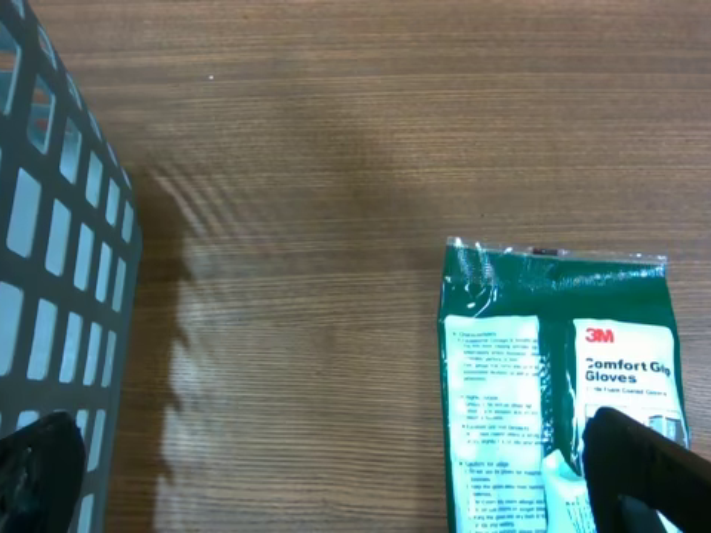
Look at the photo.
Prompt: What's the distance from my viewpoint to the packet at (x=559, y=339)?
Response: Somewhere near 267 millimetres.

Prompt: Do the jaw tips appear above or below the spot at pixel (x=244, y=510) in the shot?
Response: The jaw tips appear above the spot at pixel (x=244, y=510) in the shot.

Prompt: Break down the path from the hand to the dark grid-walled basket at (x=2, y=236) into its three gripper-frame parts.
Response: The fingertips need to go 98 millimetres left, 18 millimetres up and 60 millimetres forward.

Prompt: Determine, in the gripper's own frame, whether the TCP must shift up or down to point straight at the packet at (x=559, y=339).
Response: For pointing at the packet at (x=559, y=339), the required vertical shift in the tool frame is down.

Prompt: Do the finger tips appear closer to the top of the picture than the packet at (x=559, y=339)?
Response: No.

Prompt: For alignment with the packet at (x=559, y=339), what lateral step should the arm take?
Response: I'd say 125 millimetres right.

